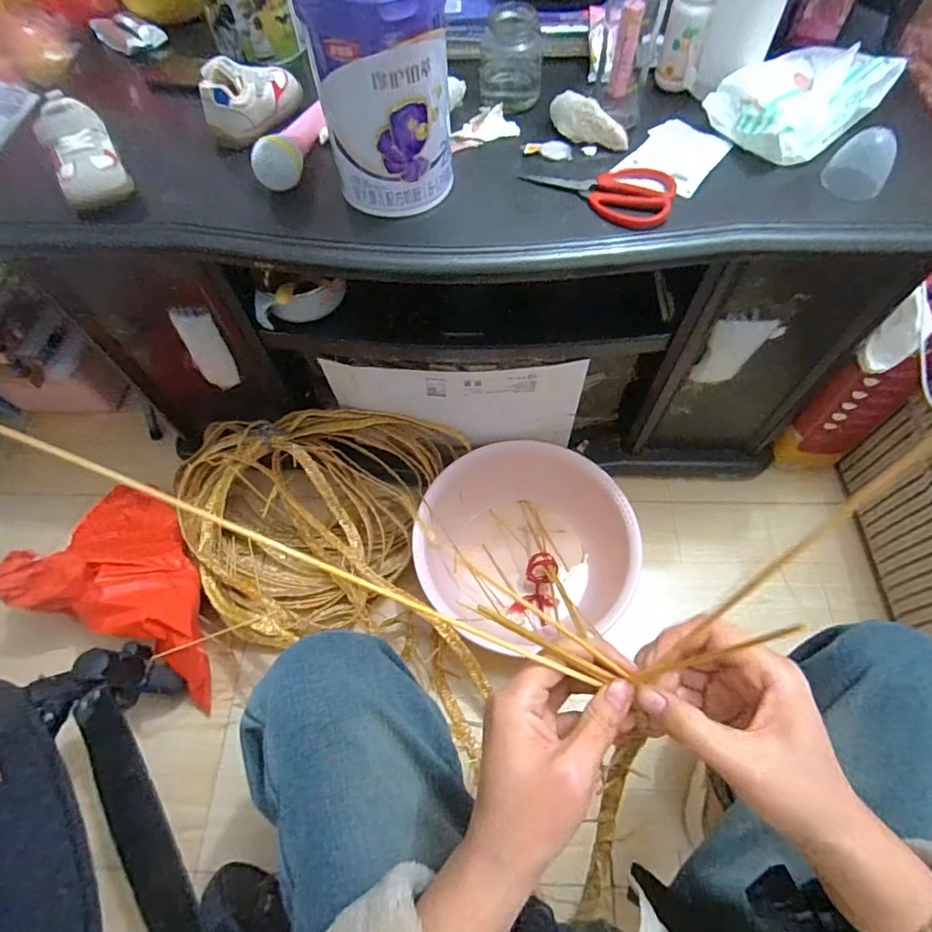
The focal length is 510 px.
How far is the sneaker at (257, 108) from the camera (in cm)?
59.8
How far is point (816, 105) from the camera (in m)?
0.553
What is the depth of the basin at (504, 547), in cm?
86.8
